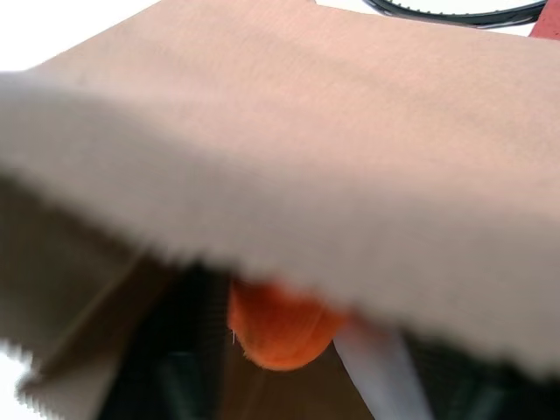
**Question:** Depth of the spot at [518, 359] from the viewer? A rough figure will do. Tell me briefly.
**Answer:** Estimated at 7 centimeters.

